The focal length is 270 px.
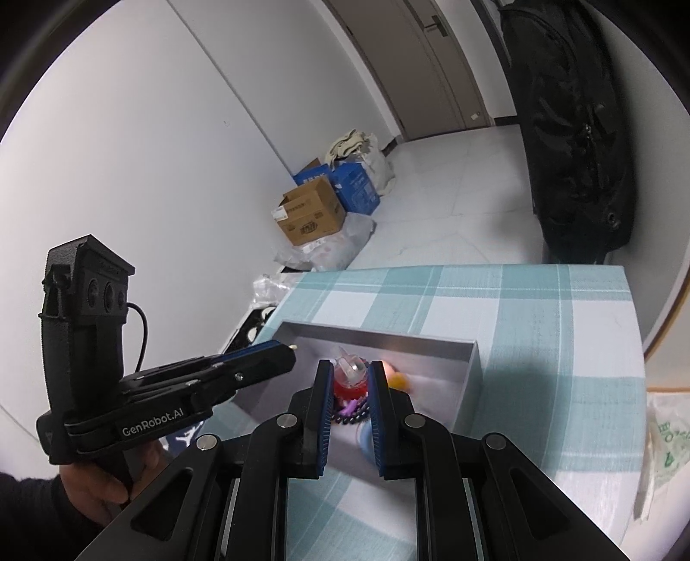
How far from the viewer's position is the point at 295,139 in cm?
128.4

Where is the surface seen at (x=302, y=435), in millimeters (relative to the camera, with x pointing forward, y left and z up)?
(75, 15, -43)

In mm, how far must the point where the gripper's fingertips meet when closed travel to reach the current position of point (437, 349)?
68

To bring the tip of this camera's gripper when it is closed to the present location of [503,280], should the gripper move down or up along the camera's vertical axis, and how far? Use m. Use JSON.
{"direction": "up", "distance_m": 0.055}

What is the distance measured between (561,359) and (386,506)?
6.75 inches

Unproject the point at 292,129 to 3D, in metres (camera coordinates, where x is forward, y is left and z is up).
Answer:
(1.260, 0.332, 0.960)

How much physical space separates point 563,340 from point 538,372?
0.120 feet

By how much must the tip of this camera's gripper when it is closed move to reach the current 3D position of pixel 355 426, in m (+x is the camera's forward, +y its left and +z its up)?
(0.076, -0.003, -0.070)

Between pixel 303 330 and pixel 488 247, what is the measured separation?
0.840 metres

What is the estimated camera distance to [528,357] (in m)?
0.173

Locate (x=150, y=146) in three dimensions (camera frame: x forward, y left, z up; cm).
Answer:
(69.5, 79.3, 60.3)

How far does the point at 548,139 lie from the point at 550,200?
0.350 feet

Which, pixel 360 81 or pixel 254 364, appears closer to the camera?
pixel 254 364

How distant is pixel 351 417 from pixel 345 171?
51.24 inches

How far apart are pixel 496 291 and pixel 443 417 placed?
13.1 cm

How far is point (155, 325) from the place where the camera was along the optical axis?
81.7cm

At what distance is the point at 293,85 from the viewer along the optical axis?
47.54 inches

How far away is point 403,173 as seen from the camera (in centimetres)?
164.0

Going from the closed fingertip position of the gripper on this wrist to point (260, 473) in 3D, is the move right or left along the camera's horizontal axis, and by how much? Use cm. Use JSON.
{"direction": "left", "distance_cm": 2.4}

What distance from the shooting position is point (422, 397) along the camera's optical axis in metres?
0.198

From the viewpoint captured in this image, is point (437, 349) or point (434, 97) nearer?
point (437, 349)

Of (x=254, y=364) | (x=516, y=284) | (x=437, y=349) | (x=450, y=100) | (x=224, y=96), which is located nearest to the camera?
(x=254, y=364)

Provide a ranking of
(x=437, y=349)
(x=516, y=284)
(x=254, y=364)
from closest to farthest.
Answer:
1. (x=254, y=364)
2. (x=437, y=349)
3. (x=516, y=284)

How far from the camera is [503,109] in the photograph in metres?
1.483

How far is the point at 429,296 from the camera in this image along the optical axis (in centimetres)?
27.2

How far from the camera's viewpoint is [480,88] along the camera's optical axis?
143.8cm

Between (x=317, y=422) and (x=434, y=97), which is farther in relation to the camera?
(x=434, y=97)
